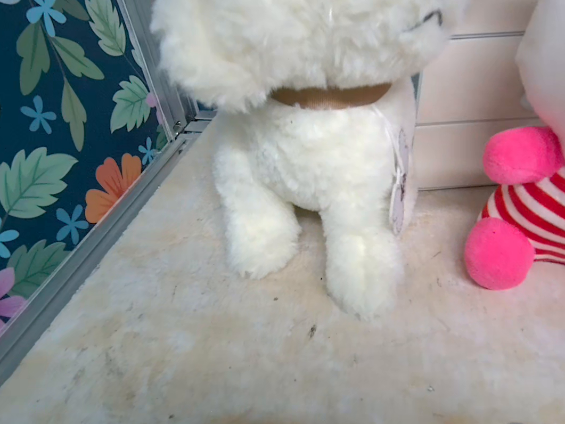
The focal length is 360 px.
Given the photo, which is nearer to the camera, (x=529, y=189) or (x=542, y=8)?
(x=542, y=8)

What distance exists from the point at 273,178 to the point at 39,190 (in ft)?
0.77

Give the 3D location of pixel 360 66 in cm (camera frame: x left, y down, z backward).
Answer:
(-3.5, -5.9, -15.8)

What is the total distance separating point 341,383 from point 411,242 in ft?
0.36

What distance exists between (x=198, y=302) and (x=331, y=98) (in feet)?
0.49

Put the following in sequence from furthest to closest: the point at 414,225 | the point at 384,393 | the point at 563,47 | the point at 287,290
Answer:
the point at 414,225 → the point at 287,290 → the point at 384,393 → the point at 563,47

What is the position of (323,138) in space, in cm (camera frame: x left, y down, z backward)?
(-2.3, -3.7, -19.6)

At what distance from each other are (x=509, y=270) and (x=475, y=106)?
103mm

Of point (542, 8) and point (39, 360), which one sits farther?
point (39, 360)

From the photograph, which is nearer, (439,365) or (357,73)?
(357,73)

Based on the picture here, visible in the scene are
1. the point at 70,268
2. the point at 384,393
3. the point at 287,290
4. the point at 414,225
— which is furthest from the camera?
the point at 70,268

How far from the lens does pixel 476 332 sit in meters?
0.19

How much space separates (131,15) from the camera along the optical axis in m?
0.45

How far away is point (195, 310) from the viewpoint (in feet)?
0.79

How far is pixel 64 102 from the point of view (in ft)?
1.22

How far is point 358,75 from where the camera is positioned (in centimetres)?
16.2

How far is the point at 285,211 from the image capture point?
255 mm

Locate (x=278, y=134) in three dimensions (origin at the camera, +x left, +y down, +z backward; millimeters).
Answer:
(1, -40, -208)

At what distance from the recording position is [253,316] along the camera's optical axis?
0.23m

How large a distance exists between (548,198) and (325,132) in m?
0.13

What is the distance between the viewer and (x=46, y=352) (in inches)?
9.57

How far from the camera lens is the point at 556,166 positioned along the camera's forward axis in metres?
0.17

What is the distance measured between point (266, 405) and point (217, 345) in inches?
1.91
